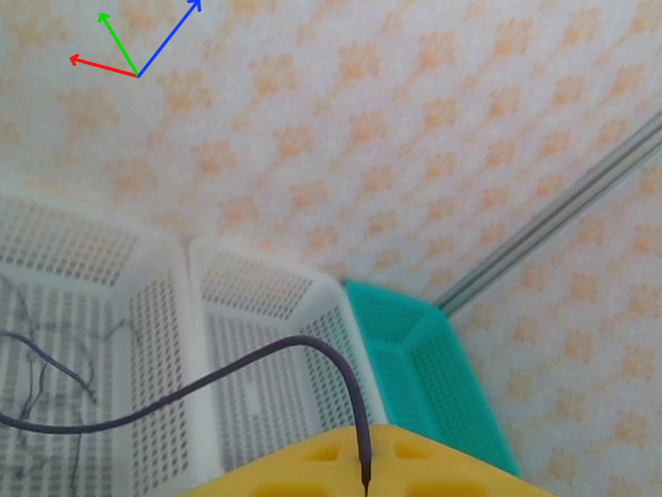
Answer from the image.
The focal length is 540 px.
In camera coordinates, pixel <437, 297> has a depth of 102.9 cm.
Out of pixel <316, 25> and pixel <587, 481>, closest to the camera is pixel <316, 25>.
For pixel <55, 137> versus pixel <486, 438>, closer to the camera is pixel <55, 137>.
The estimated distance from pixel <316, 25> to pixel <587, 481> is 73.4 cm.
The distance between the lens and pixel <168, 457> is 53.0 cm.
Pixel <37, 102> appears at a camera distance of 52.8 cm.
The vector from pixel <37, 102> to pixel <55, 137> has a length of 4.4 cm.
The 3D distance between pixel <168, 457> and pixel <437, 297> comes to 62.7 cm.
